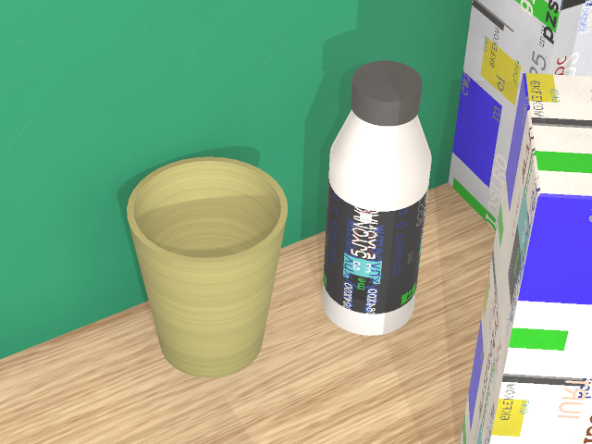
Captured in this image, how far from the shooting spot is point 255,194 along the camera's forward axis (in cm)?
59.3

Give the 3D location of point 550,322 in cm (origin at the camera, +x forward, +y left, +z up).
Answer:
(43.5, -8.5, -3.4)

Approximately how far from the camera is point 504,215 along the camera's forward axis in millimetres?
474

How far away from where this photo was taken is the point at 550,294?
42.6cm

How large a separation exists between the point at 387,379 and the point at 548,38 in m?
0.174

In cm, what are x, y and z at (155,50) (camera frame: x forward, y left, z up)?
(55.1, 5.9, 7.3)

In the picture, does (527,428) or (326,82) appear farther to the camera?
(326,82)

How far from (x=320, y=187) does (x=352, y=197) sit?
0.286 ft

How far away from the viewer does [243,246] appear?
61.3 cm

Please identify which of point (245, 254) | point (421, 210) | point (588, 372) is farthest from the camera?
point (421, 210)

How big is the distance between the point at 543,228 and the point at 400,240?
0.185 m

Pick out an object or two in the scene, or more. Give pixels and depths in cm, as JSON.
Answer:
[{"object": "cup", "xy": [215, 291], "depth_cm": 55.8}]

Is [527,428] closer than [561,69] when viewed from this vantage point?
Yes

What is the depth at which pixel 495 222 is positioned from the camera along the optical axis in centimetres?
68.3

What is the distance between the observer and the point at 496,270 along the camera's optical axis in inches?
19.24

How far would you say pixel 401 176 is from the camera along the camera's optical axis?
0.566 m

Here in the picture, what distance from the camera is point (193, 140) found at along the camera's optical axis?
23.39 inches

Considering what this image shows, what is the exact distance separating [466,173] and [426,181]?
4.61 inches
